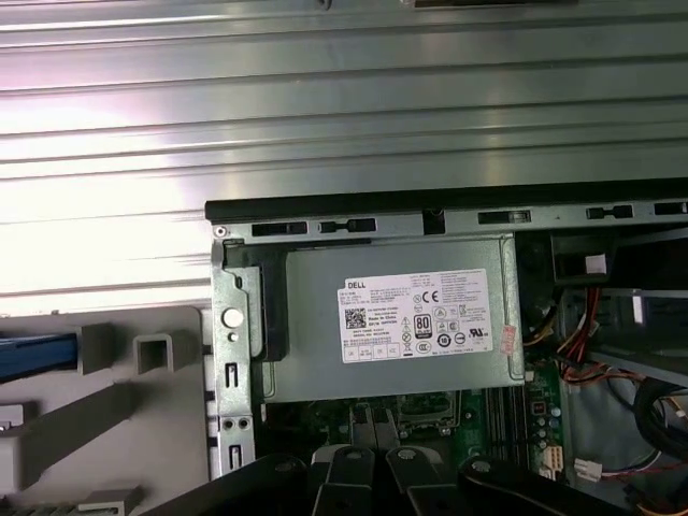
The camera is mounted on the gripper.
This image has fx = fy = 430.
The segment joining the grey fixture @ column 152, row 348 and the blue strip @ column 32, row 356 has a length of 0.080 m.
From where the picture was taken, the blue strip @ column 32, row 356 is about 0.281 m away.
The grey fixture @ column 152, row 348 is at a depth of 0.339 m.
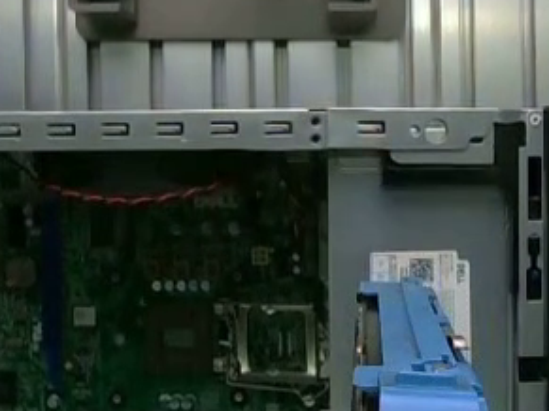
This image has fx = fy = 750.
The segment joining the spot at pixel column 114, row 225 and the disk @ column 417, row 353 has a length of 0.340 m.
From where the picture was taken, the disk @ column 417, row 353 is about 0.159 m away.
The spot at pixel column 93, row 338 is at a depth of 0.479 m.
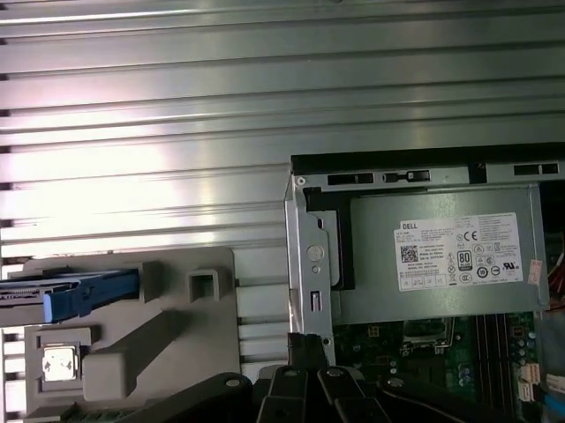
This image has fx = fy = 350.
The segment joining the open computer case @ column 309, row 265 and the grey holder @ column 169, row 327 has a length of 0.207 m.
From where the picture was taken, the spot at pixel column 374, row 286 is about 0.211 m away.
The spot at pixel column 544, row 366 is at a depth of 0.362 m.
